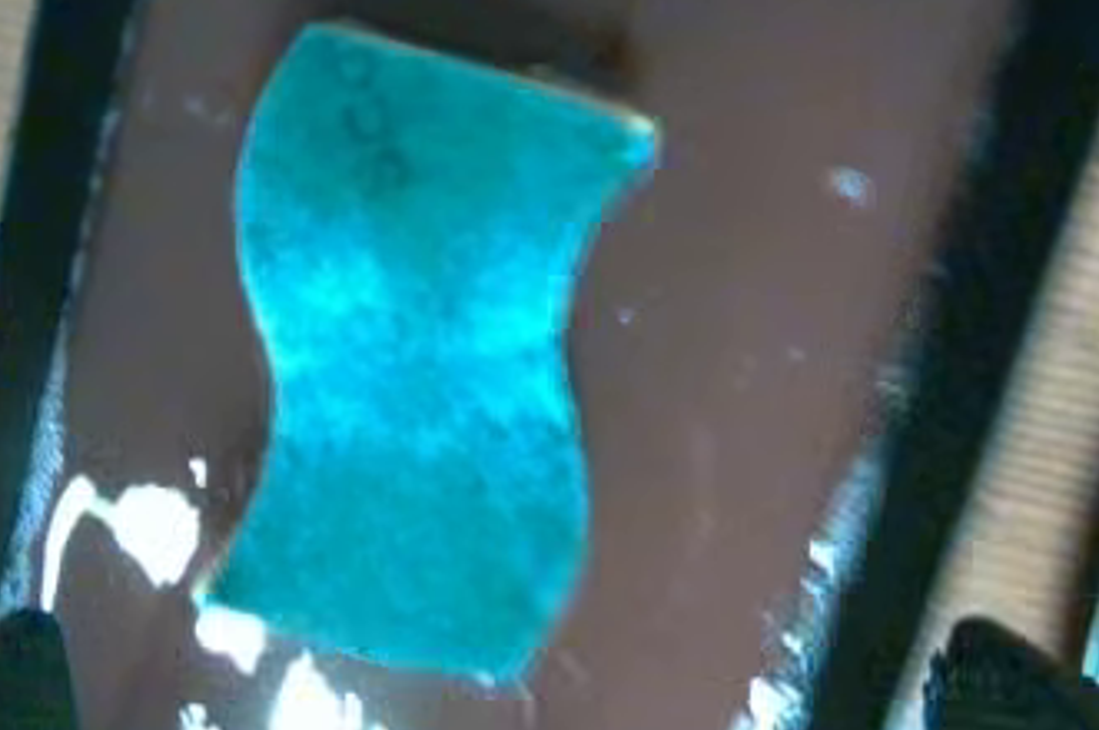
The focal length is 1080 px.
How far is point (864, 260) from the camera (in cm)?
23.4
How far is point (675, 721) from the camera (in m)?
0.25
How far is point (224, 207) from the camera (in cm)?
21.9
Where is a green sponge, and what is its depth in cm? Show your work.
Position in the image: (433, 177)
Edge pixels: (360, 654), (465, 62)
Apparent size = sqrt((465 - 360)^2 + (654 - 62)^2) = 601 px
Actual size: about 11.5 cm
Distance from the camera = focal length * actual size / apparent size = 1080 * 11.5 / 601 = 20.7 cm
